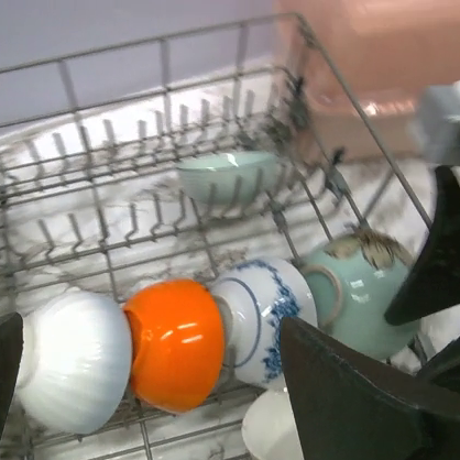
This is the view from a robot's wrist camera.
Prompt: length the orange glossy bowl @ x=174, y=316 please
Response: I'd put the orange glossy bowl @ x=174, y=316 at 0.108 metres.

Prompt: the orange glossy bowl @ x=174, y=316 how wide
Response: It measures about 0.071 metres.

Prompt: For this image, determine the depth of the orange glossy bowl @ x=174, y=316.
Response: Looks like 0.343 metres.

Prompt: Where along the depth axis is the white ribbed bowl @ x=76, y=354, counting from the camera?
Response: The white ribbed bowl @ x=76, y=354 sits about 0.320 metres away.

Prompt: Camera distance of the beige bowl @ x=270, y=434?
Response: Looks like 0.347 metres.

